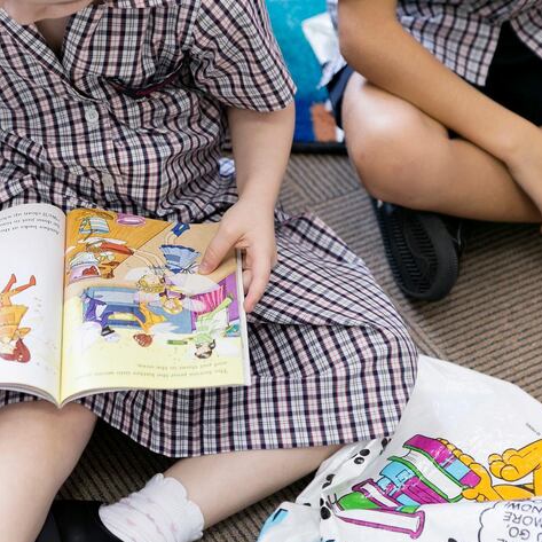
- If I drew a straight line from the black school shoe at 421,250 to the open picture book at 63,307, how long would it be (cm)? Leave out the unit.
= 53.6
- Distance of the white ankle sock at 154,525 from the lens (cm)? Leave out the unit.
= 158.2
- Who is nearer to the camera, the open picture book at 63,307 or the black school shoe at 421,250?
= open picture book
